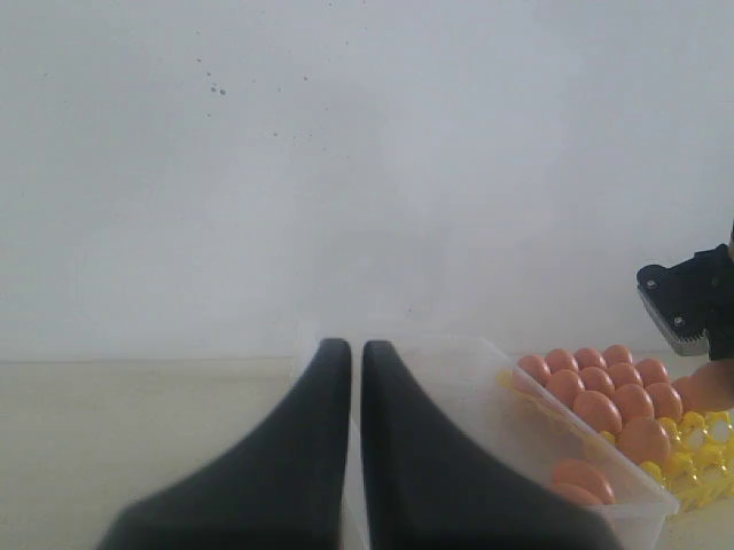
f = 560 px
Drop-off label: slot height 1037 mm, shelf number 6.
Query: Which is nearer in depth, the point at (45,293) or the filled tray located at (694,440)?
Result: The filled tray located at (694,440)
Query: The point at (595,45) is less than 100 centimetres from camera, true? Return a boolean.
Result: True
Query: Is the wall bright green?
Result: No, it's pale whitish-grey.
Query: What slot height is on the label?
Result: The slot height is 1037 mm.
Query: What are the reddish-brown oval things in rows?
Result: Eggs, or egg-shaped objects.
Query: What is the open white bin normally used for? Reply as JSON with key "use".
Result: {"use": "holding and storing items"}
